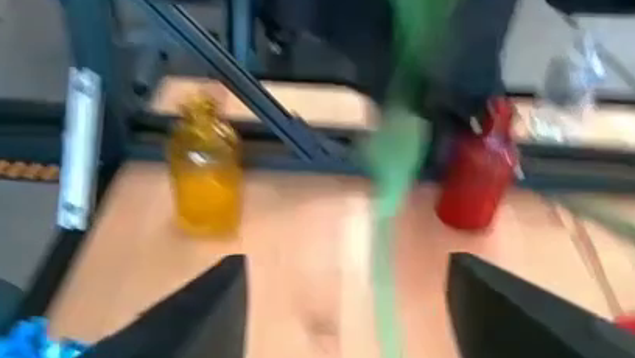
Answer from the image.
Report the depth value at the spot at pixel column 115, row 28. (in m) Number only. 0.475
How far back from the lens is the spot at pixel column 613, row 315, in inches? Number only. 17.5
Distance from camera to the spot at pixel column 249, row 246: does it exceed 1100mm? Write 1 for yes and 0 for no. 0
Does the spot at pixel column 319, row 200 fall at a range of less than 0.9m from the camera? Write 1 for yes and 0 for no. 1
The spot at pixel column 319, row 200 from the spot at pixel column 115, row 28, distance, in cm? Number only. 26.0
